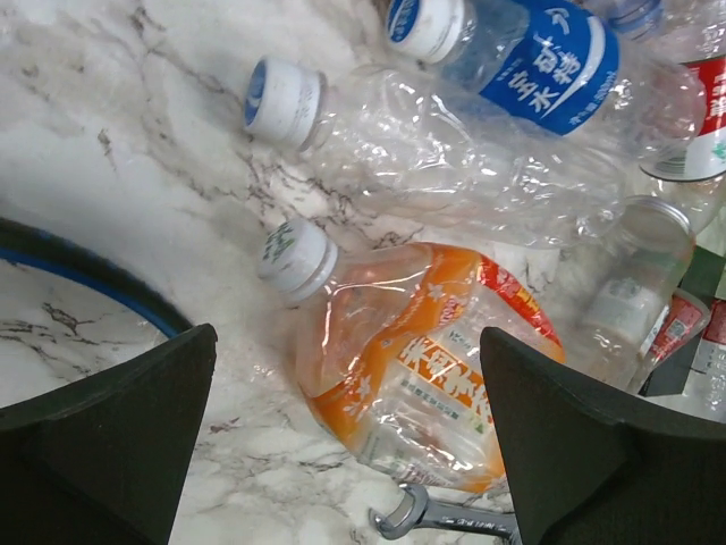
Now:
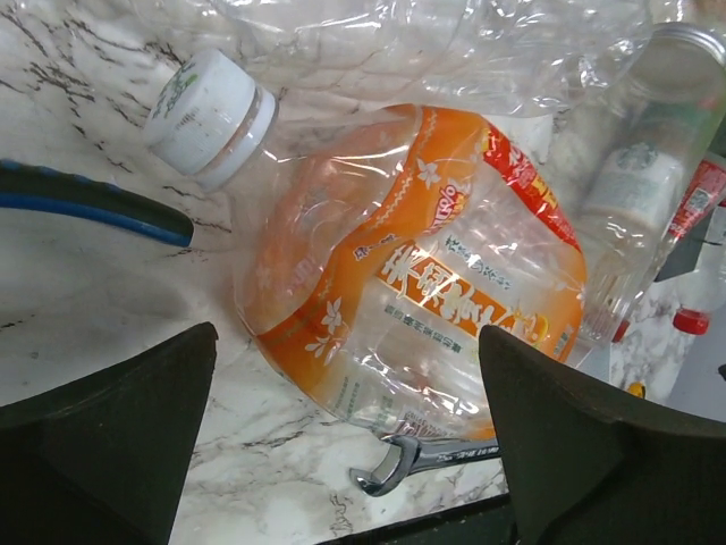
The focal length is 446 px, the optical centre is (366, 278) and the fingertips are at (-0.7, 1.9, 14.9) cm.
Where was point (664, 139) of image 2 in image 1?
[645, 276]
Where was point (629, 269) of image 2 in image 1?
[612, 375]
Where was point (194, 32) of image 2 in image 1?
[336, 176]
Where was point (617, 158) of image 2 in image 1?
[610, 286]
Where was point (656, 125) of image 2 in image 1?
[639, 265]
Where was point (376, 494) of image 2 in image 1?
[388, 536]
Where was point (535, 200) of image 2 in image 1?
[521, 305]
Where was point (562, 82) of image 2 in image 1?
[565, 229]
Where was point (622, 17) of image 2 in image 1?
[605, 198]
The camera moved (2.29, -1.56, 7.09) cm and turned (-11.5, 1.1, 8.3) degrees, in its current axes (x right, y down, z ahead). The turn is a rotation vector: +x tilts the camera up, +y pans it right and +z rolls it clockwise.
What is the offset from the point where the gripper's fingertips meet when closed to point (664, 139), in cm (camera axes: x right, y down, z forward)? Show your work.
In image 1: (645, 276)
Lens distortion: small
Without the rotation = (645, 276) rotated by (11.5, -1.1, -8.3) degrees = (632, 145)
Shift in x = 632 − 664 = -32 px
Pixels from centre = 632 − 366 = 266 px
Depth = (focal length × move right − pixels from centre × move ahead) / shift = (446 × 2.29 − 266 × 7.09) / (-32) = (1021.34 − 1885.94) / (-32) = -864.6 / (-32) = 27.0 cm
Right of the camera ≈ 18.3 cm
Down from the camera ≈ -8.5 cm
Offset = (right, down, depth) − fingertips = (18.3, -8.5, 27.0) − (-0.7, 1.9, 14.9) = (19.0, -10.4, 12.1) cm
Would the fingertips close on that exact spot? no
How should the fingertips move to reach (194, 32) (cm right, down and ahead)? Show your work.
In image 1: (336, 176)
Lens distortion: small
Without the rotation = (336, 176) rotated by (11.5, -1.1, -8.3) degrees = (303, 83)
Shift in x = 303 − 194 = 109 px
Pixels from centre = 303 − 366 = -63 px
Depth = (focal length × move right − pixels from centre × move ahead) / shift = (446 × 2.29 − (-63) × 7.09) / 109 = (1021.34 − (-446.67)) / 109 = 1468.01 / 109 = 13.5 cm
Right of the camera = (x − centre x) × depth / focal length = (194 − 366) × 13.5 / 446 = -5.2 cm
Down from the camera = (y − centre y) × depth / focal length = (32 − 278) × 13.5 / 446 = -7.4 cm
Offset = (right, down, depth) − fingertips = (-5.2, -7.4, 13.5) − (-0.7, 1.9, 14.9) = (-4.5, -9.3, -1.4) cm
Would the fingertips close on that exact spot? no
